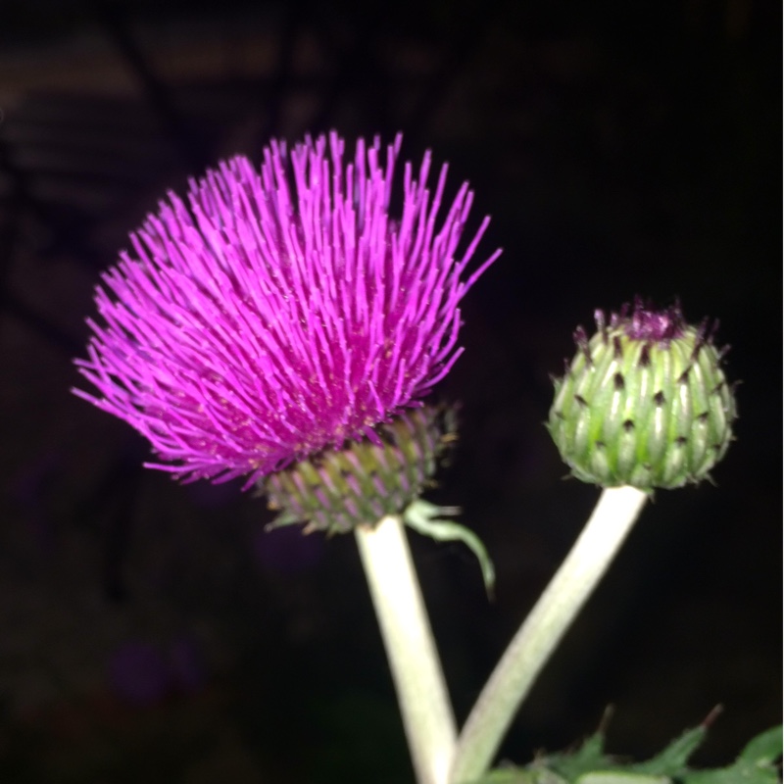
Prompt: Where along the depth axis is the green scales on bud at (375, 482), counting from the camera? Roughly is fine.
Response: approximately 111 millimeters

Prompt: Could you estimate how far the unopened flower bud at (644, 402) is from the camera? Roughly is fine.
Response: approximately 103 millimeters

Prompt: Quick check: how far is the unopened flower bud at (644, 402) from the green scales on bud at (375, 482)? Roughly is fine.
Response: approximately 24 millimeters

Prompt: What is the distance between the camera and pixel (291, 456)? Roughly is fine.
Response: approximately 111 millimeters

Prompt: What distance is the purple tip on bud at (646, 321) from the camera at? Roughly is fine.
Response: approximately 104 millimeters

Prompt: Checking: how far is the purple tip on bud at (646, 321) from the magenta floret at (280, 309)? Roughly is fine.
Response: approximately 31 millimeters

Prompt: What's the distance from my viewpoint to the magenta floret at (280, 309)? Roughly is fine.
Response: approximately 109 millimeters

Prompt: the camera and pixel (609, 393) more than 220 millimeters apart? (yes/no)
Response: no

